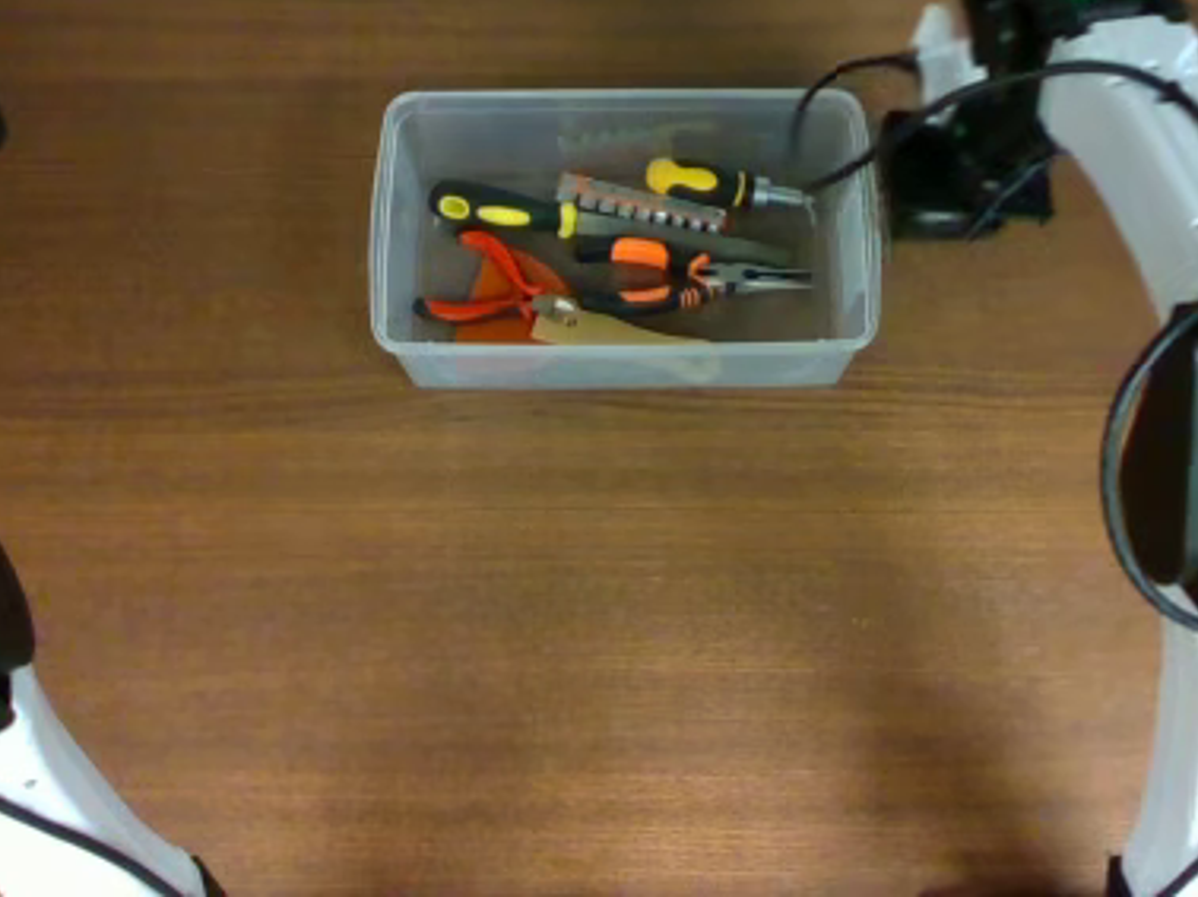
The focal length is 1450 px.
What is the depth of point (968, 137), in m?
0.806
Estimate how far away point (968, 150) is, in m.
0.809
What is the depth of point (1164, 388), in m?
0.568
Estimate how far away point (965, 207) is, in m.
0.845
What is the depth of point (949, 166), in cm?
82.9
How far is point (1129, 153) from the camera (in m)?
0.634
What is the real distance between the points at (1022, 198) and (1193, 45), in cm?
21.2
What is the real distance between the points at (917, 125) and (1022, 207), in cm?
7.9
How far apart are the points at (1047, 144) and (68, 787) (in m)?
0.565
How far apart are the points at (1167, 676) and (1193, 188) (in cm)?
22.0
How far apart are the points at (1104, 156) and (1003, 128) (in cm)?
12.1
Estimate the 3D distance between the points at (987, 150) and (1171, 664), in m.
0.295
